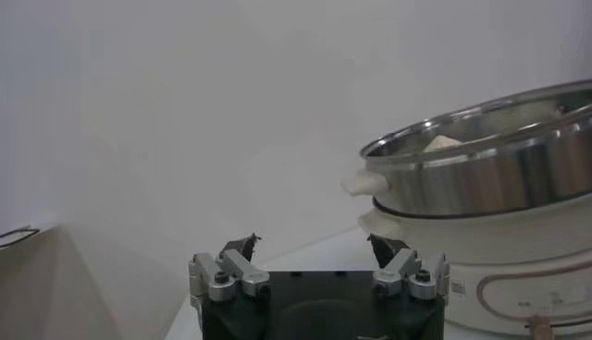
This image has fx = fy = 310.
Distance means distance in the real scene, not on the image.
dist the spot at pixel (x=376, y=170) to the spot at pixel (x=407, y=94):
47cm
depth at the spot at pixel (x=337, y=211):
74cm
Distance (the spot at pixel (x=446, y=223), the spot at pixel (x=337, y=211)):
47cm
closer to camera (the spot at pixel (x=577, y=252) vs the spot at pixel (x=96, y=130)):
the spot at pixel (x=577, y=252)
